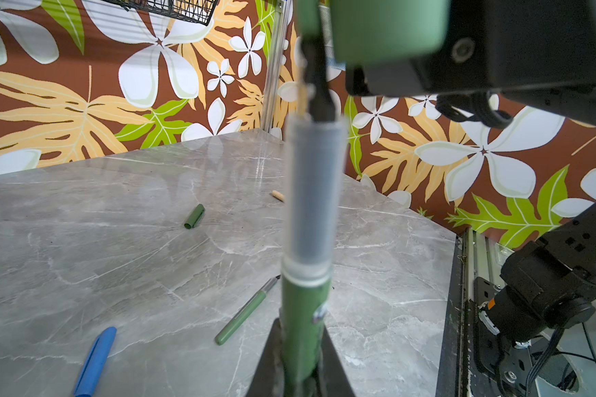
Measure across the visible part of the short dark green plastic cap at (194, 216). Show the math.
True size: about 5.4 cm
Edge pixels: (188, 229), (202, 204)
Size in the image = sqrt((202 - 188)^2 + (229 - 204)^2) = 29 px
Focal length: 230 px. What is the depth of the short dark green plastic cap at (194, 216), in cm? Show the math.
Depth = focal length * true size / size in the image = 230 * 5.4 / 29 = 42.8 cm
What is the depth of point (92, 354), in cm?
22.7
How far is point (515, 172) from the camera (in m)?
0.526
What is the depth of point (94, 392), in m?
0.213
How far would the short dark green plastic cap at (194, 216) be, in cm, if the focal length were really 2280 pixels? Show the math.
Depth = focal length * true size / size in the image = 2280 * 5.4 / 29 = 424.6 cm
